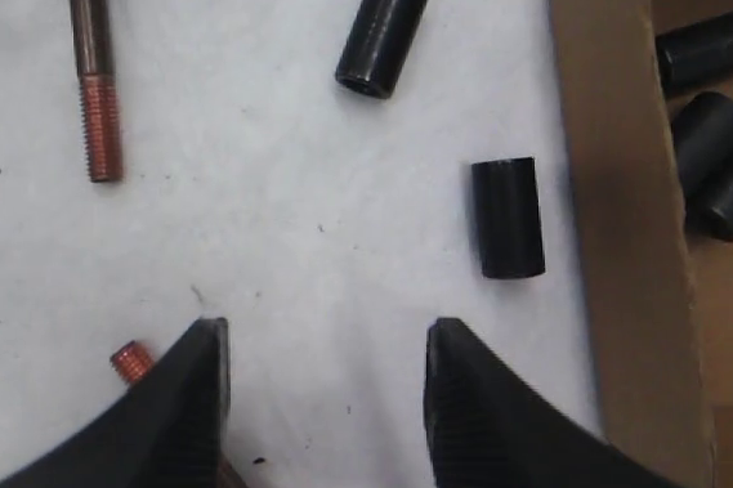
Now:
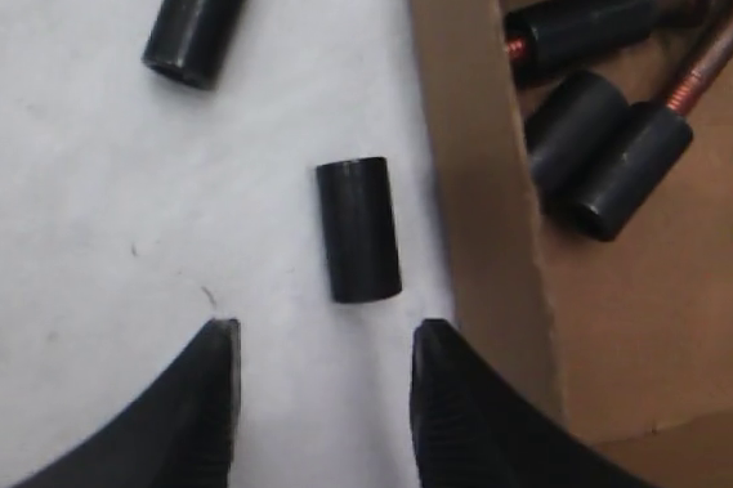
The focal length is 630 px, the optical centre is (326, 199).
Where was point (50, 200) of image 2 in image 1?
[257, 186]
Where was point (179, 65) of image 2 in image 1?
[367, 79]
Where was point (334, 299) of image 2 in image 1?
[484, 275]
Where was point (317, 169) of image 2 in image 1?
[473, 166]
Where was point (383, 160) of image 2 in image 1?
[532, 160]
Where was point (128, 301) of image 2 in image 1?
[314, 270]
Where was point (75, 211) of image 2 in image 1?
[275, 195]
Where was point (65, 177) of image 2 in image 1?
[268, 167]
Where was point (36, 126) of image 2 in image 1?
[248, 127]
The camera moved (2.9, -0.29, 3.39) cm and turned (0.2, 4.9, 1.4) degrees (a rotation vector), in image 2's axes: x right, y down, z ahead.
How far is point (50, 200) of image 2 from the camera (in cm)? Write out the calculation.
Same point in image 1: (257, 186)
Lens distortion: small
Corrected for the turn = (257, 186) rotated by (-0.2, -4.9, -1.4) degrees = (202, 190)
Disparity in x = 202 - 50 = 152 px
Pixels from centre = 202 - 326 = -124 px
Depth = (focal length × move right - pixels from centre × move ahead) / disparity = (630 × 2.9 - (-124) × 3.39) / 152 = (1827 - (-420.36)) / 152 = 2247.36 / 152 = 14.8 cm
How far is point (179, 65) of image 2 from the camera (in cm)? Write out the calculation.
Same point in image 1: (367, 79)
Lens distortion: small
Corrected for the turn = (367, 79) rotated by (-0.2, -4.9, -1.4) degrees = (310, 81)
Disparity in x = 310 - 179 = 131 px
Pixels from centre = 310 - 326 = -16 px
Depth = (focal length × move right - pixels from centre × move ahead) / disparity = (630 × 2.9 - (-16) × 3.39) / 131 = (1827 - (-54.24)) / 131 = 1881.24 / 131 = 14.4 cm
